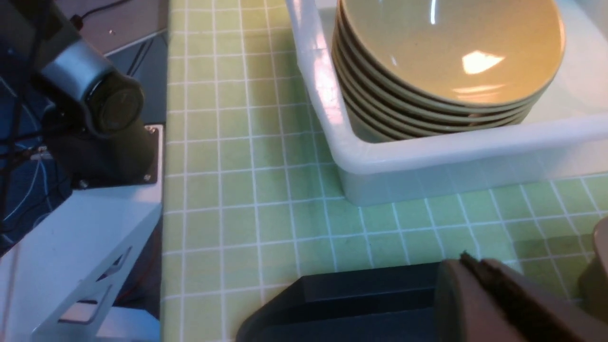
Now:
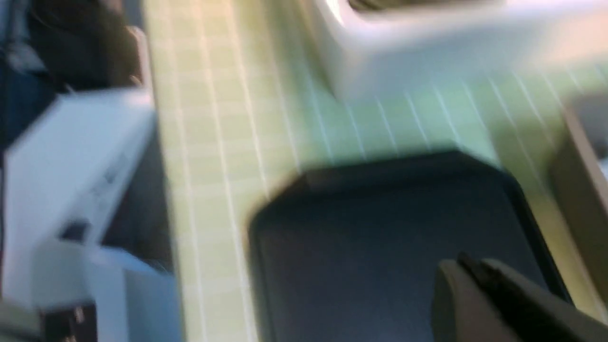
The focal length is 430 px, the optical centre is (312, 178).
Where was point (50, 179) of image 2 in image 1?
[55, 267]
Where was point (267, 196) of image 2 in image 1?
[262, 300]
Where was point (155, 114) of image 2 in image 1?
[162, 206]
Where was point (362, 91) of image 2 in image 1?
[372, 194]
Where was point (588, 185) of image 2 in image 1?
out of view
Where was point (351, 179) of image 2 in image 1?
[352, 294]
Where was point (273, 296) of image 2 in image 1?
out of view
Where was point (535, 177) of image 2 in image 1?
[565, 299]
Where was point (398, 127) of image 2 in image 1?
[412, 232]
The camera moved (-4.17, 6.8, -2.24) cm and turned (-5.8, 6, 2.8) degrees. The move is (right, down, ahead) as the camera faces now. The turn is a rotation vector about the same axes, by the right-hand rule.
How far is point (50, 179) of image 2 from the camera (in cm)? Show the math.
In image 1: (55, 267)
Lens distortion: small
Corrected for the turn = (55, 267) rotated by (5.8, -6, -2.8) degrees = (-1, 241)
Shift in y = 241 - 179 = 62 px
Pixels from centre = 241 - 178 = 63 px
Depth = (focal length · move down - pixels from centre · move ahead) / shift = (430 · 6.8 - 63 · (-2.24)) / 62 = (2924 - (-141.12)) / 62 = 3065.12 / 62 = 49.4 cm
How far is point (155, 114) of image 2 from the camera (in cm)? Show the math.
In image 1: (162, 206)
Lens distortion: small
Corrected for the turn = (162, 206) rotated by (5.8, -6, -2.8) degrees = (110, 171)
Shift in y = 171 - 114 = 57 px
Pixels from centre = 171 - 178 = -7 px
Depth = (focal length · move down - pixels from centre · move ahead) / shift = (430 · 6.8 - (-7) · (-2.24)) / 57 = (2924 - 15.68) / 57 = 2908.32 / 57 = 51.0 cm
